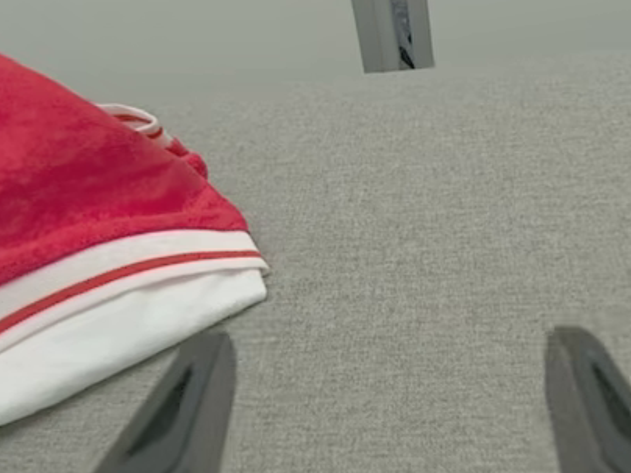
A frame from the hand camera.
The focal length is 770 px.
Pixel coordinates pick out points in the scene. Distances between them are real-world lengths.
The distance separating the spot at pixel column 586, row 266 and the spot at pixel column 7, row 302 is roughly 17.5 centimeters.
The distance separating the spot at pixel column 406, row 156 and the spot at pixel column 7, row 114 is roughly 15.2 centimeters.
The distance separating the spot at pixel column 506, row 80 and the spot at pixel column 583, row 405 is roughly 32.1 centimeters.
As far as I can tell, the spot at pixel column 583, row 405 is 8.8 centimeters from the camera.
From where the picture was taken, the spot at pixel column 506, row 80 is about 38.7 centimeters away.
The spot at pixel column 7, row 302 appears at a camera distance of 22.8 centimeters.
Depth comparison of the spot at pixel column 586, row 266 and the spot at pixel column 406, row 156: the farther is the spot at pixel column 406, row 156.
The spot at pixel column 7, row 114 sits 23.7 centimeters from the camera.
